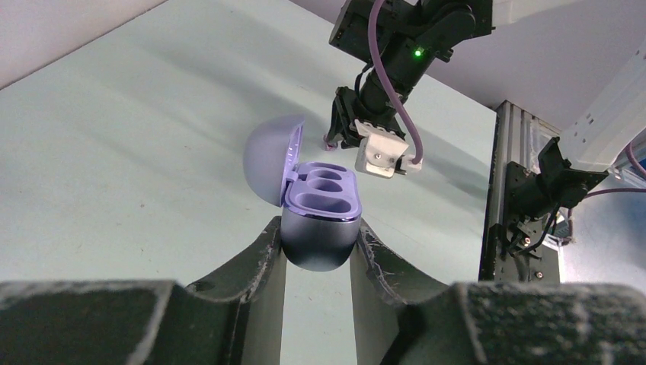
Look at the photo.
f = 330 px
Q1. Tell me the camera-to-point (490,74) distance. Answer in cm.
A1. Approximately 76 cm.

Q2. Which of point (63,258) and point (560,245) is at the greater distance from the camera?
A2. Point (560,245).

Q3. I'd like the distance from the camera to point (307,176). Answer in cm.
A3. I'd estimate 12 cm.

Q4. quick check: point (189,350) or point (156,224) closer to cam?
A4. The nearer one is point (189,350).

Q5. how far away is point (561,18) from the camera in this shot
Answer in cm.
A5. Roughly 63 cm.

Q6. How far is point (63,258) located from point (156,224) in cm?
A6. The distance is about 9 cm.

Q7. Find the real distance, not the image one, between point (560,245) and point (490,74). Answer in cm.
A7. Somewhere around 41 cm.

